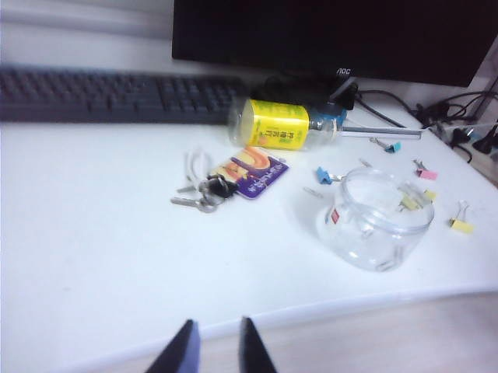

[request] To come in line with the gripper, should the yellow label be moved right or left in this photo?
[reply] Left.
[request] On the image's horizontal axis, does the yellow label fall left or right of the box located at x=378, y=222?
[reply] Left.
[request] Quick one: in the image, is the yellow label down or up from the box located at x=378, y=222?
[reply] Up.
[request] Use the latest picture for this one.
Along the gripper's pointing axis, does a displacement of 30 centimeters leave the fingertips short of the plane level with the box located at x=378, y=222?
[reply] No.
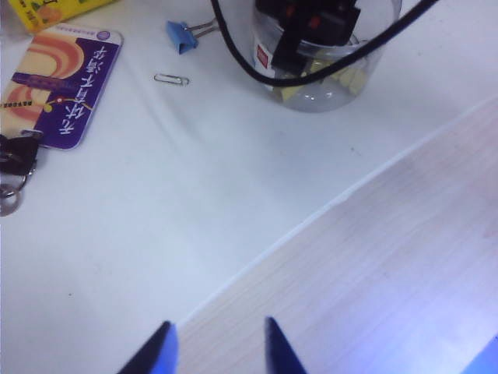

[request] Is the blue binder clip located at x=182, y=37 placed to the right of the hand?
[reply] No.
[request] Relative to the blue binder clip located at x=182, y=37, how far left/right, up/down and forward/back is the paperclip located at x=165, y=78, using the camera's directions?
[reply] Left 1.3 centimeters, down 3.5 centimeters and back 0.5 centimeters.
